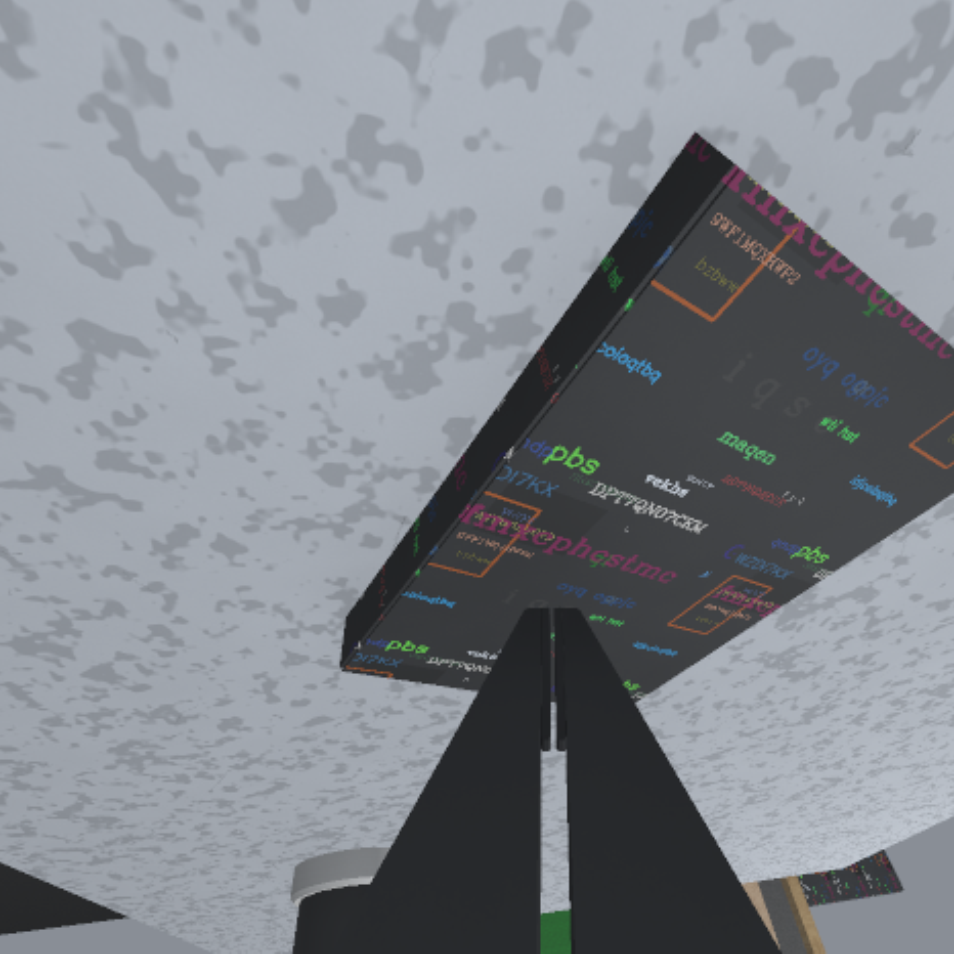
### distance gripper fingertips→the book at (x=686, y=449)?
2.1 in

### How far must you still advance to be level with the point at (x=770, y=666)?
3.0 in

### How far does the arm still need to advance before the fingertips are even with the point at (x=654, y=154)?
0.7 in

